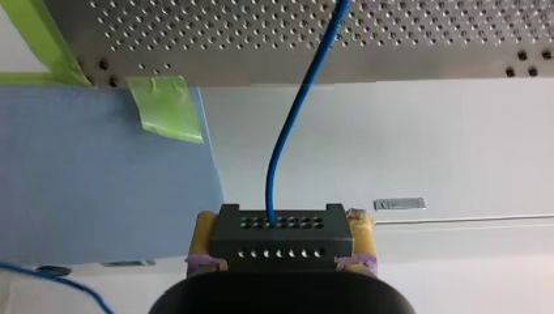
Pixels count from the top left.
Operator: checking depth order, the spot at <290, 64> or the spot at <387, 179> nearer the camera?
Robot: the spot at <290, 64>
Operator: Is the separation between the perforated table @ <425, 59> and the camera under 950mm?
Robot: yes
Operator: How far are the perforated table @ <425, 59> and the spot at <468, 110> from each other?
Robot: about 158mm
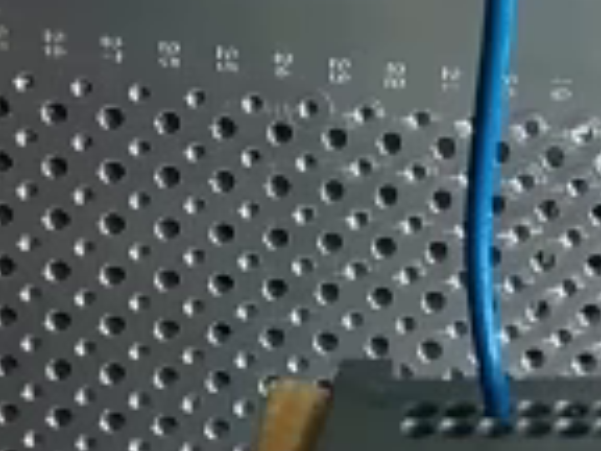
Operator: Is the separation between the table @ <56, 227> and the camera under 1000mm?
Robot: yes
Operator: How far are the spot at <123, 323> and the table @ <56, 227> from each other?
Robot: about 40mm
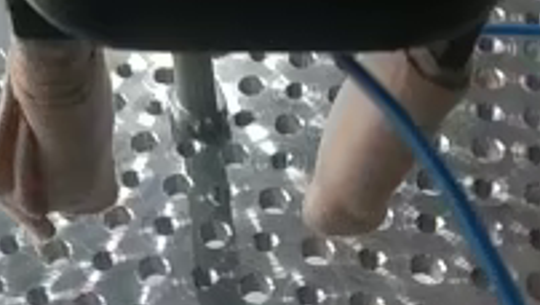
Operator: Is the separation between the spot at <319, 263> and the camera under 400mm?
Robot: yes
Operator: How far are the spot at <319, 260> and the spot at <183, 94> from each other?
Robot: about 64mm
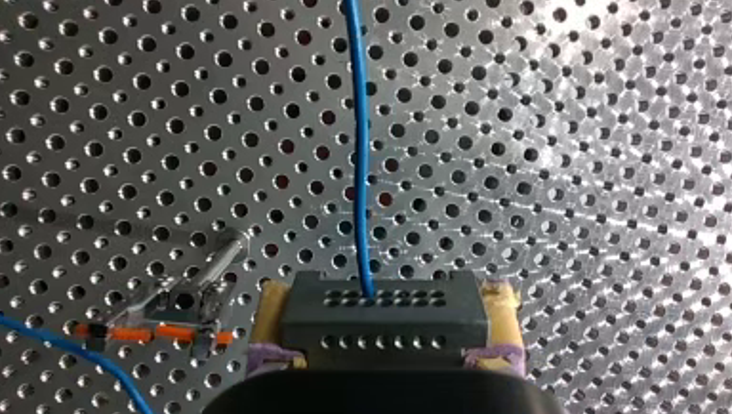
Operator: Is the separation between the spot at <8, 269> and the camera under 200mm?
Robot: no
Operator: How far are the spot at <54, 409> and the spot at <8, 269> from each other?
Robot: about 82mm
